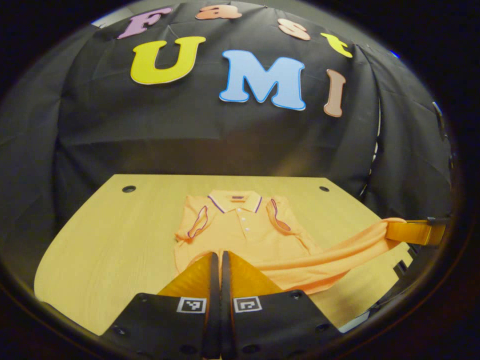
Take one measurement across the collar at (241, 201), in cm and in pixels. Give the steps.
Actual span ≈ 16.1 cm
Edges: (212, 201), (260, 202)
Span in the image = √((260 - 212)² + (202 - 201)²) = 48 px
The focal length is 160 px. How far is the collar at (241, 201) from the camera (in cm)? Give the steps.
Distance from the camera = focal length · actual span / span in the image = 160 · 16.1 / 48 = 53.7 cm
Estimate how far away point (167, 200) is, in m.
0.515
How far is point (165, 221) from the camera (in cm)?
41.9
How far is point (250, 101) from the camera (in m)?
0.555
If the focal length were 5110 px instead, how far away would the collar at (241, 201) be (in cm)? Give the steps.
Distance from the camera = focal length · actual span / span in the image = 5110 · 16.1 / 48 = 1714.0 cm
